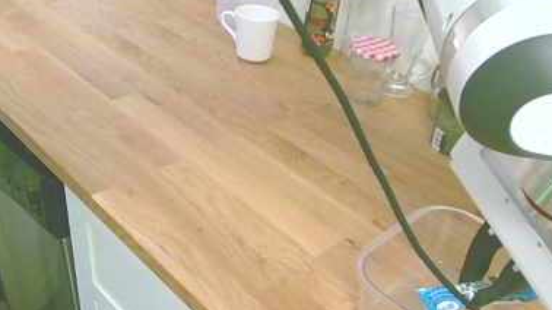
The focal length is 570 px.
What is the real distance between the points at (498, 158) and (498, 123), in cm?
17.1
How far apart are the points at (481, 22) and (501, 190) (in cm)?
19.5
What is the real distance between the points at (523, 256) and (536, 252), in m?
0.015
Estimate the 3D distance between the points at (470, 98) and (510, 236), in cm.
19.5
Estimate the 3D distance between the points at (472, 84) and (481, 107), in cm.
1.4
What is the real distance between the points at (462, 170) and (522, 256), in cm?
9.4
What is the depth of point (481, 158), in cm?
48.7
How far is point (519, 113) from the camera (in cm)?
30.5
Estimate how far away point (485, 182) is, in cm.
48.6
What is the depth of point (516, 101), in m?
0.300
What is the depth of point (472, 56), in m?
0.313
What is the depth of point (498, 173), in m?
0.473
